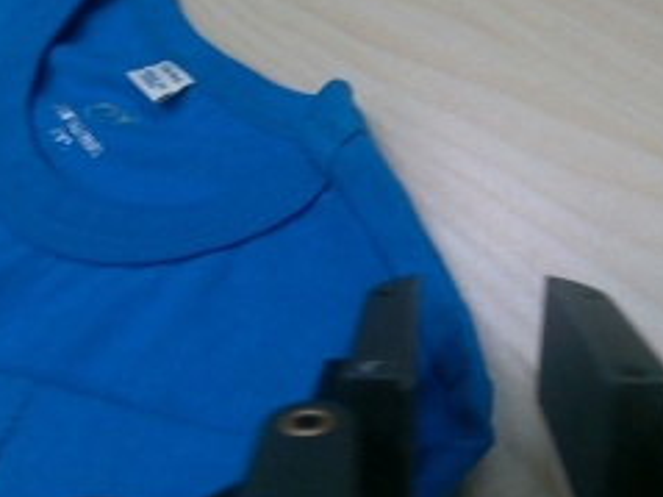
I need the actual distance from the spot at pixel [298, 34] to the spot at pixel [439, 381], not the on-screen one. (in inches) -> 5.0
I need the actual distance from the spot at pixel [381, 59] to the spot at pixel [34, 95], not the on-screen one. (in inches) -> 3.9
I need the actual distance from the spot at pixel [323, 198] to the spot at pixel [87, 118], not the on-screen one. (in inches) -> 2.9
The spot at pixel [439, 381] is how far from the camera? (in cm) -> 9.4
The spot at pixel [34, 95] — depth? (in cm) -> 18.6
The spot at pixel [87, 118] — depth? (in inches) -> 6.9
